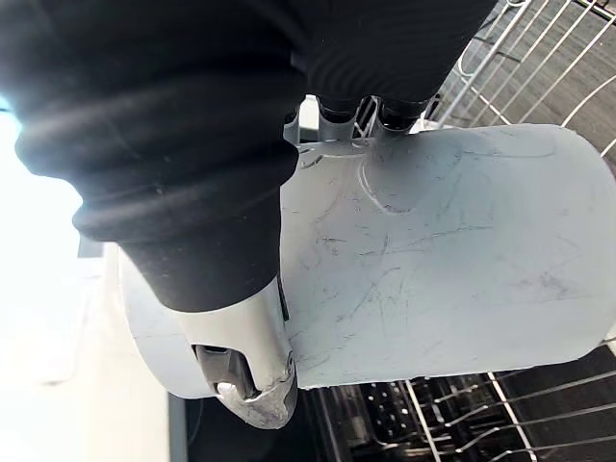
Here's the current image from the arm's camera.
**Question:** Tell me how far it is between the point at column 421, row 139 and the outer wall near column 433, row 278. Report lengths in inches. Tell me briefly.
**Answer:** 1.8in

**Question:** What distance separates the outer wall near column 433, row 278 from the camera in inches? Answer in a sentence.
**Answer:** Its depth is about 3.4in.

**Question:** whats closer to the camera the point at column 246, row 296 or the point at column 458, row 350
Tell me briefly.
**Answer:** Should be the point at column 246, row 296.

**Question:** Give an estimate of the distance between the point at column 354, row 249 and the point at column 246, row 296. Report lengths in inches. Tell me briefly.
**Answer:** ~1.4in

